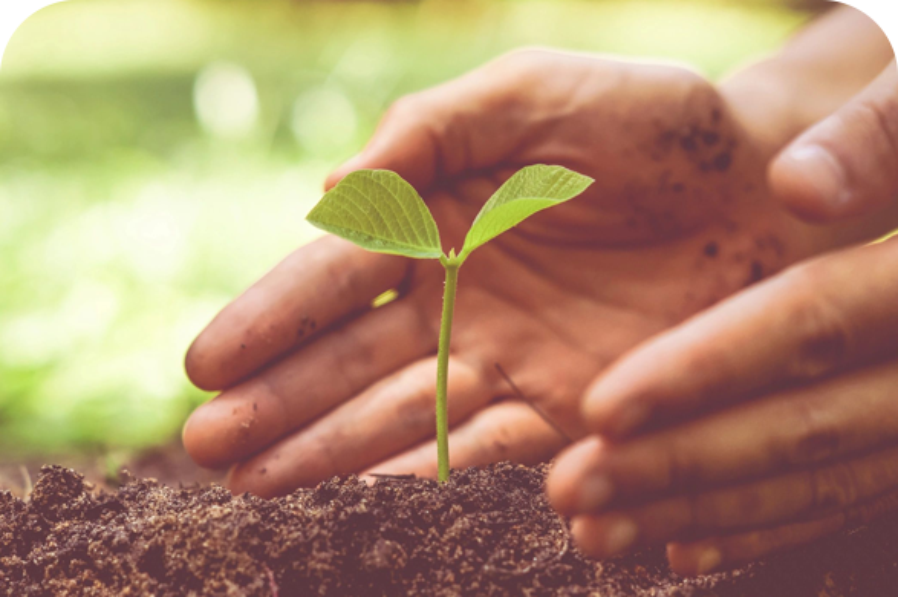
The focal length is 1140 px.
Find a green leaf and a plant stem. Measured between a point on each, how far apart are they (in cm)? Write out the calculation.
Green leaf: at (378, 215), depth ~ 30.3 cm
Plant stem: at (444, 368), depth ~ 31.1 cm
Difference in the image plane ~ 4.5 cm
Depth difference = 31.1 - 30.3 = 0.8 cm
Total distance = sqrt(difference in the image plane**2 + depth difference**2) = sqrt(4.5**2 + 0.8**2) = 4.6 cm
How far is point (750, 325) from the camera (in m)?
0.273
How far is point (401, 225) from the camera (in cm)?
30.6
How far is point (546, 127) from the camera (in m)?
0.400
